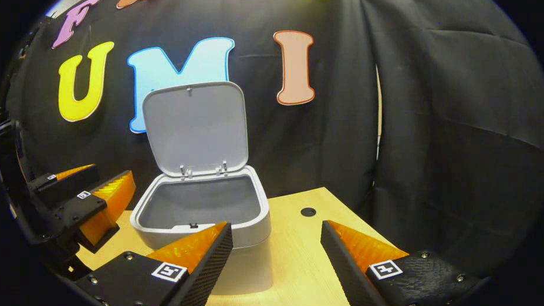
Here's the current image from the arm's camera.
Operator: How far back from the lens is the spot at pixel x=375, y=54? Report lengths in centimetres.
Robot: 56 cm, roughly.
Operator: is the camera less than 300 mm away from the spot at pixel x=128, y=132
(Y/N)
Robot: N
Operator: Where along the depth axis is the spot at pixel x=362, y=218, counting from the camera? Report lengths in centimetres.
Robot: Estimated at 81 cm.
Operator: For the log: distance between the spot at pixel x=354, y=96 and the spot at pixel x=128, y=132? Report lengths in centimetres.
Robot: Approximately 81 cm.
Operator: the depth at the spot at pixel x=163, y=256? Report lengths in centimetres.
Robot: Estimated at 8 cm.
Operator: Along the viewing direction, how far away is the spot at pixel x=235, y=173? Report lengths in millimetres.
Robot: Looks like 360 mm.
